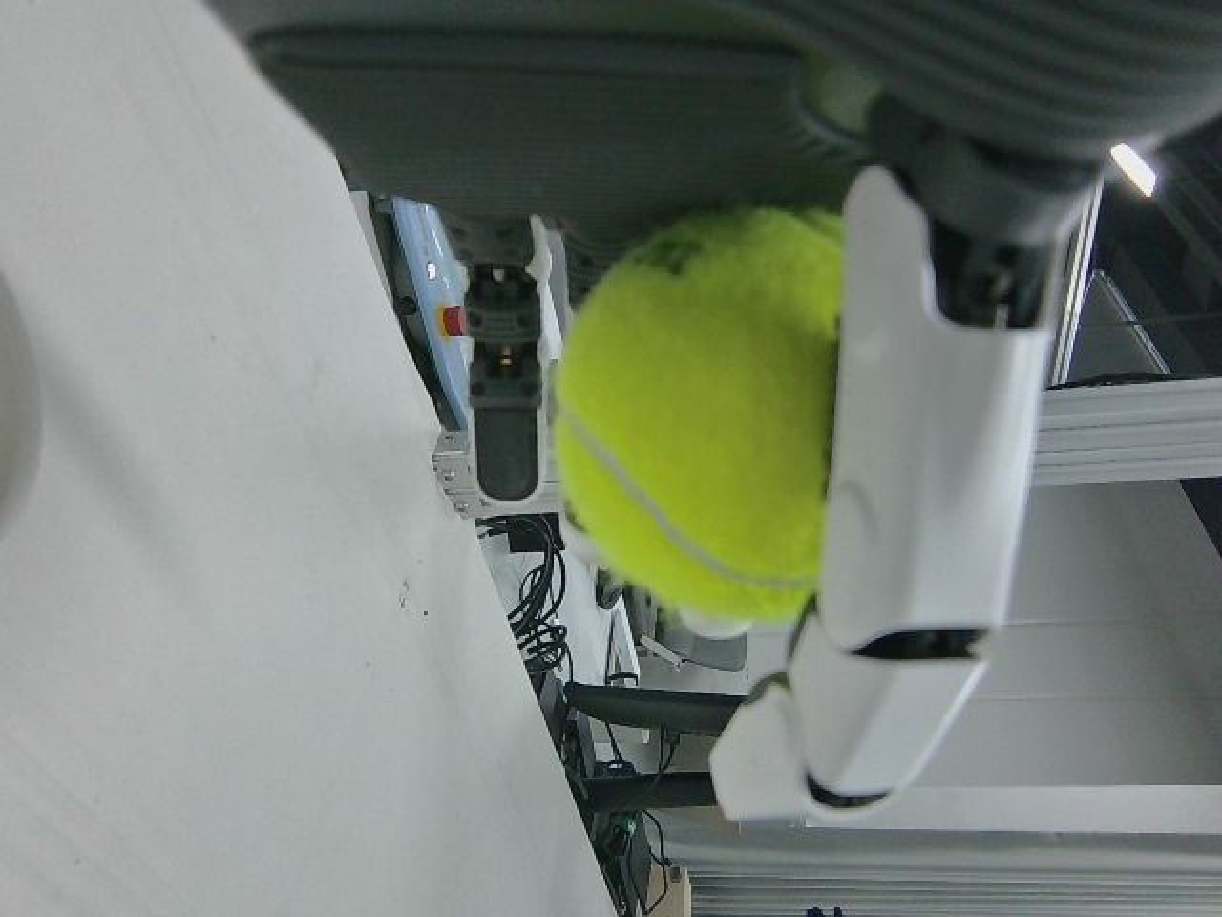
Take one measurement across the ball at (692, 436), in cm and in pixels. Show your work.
Real size ~ 5.3 cm
Edge pixels: (681, 615), (707, 214)
Apparent size = sqrt((707 - 681)**2 + (615 - 214)**2) = 402 px
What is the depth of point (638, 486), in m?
0.11
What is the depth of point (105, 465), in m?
0.35
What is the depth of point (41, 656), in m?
0.31
